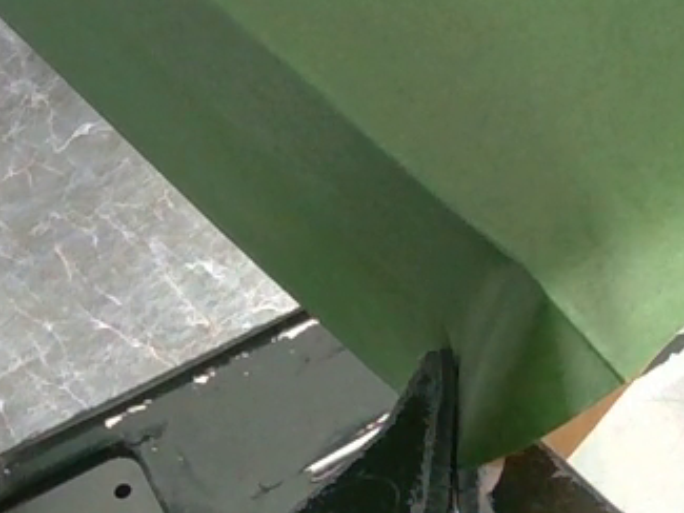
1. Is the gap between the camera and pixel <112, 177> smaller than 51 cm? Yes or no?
yes
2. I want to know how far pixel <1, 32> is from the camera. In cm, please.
30.7 cm
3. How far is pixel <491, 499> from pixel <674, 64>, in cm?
5.5 cm
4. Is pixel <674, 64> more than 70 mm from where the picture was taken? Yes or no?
yes
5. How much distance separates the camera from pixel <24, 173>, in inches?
12.7 in
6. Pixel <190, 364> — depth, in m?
0.365 m
